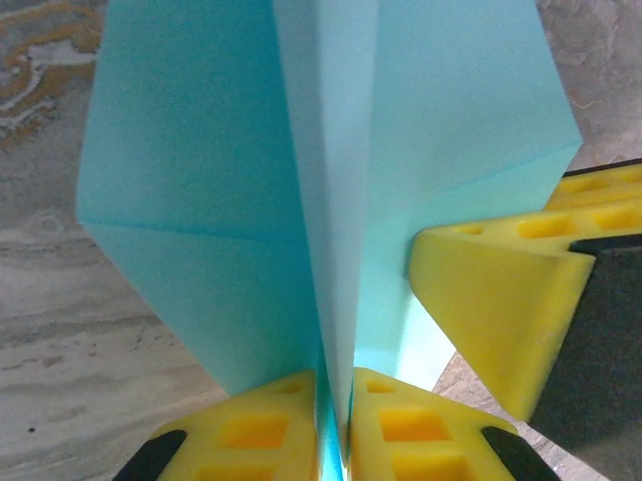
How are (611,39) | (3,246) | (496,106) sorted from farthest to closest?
(611,39) → (496,106) → (3,246)

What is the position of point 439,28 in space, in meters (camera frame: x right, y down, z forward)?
(0.023, -0.043, 0.078)

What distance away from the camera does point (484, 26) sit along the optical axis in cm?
8.1

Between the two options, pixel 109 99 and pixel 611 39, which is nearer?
pixel 109 99

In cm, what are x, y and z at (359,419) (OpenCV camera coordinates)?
(0.6, 3.0, 6.6)

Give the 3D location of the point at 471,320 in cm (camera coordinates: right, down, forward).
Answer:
(2.9, 1.6, 7.8)

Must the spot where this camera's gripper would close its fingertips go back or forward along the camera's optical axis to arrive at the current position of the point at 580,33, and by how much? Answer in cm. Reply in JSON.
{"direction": "forward", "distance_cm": 2.2}

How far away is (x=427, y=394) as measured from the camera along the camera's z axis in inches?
2.93

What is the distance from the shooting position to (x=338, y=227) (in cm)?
7.7

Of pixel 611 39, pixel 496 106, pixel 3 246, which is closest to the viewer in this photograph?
pixel 3 246

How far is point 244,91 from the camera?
0.072m

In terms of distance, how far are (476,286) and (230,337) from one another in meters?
0.052

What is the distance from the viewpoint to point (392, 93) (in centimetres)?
8.0

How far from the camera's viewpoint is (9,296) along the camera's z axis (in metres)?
0.066

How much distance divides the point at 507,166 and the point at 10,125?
0.096 m

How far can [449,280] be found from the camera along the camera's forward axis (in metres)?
0.083

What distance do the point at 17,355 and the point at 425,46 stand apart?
0.096 metres

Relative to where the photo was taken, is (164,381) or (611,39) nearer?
(164,381)

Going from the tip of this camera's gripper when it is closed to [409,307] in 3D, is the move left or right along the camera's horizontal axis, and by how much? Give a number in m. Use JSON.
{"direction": "right", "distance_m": 0.020}

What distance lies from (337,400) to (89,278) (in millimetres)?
51

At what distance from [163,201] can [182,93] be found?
19 mm

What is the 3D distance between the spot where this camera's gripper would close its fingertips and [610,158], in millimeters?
130

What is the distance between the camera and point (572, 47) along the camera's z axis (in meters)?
0.115

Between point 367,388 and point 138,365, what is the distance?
0.154 ft

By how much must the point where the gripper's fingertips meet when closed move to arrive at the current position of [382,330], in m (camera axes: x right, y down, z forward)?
(0.013, -0.012, 0.009)

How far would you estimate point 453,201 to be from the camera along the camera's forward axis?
0.091 meters
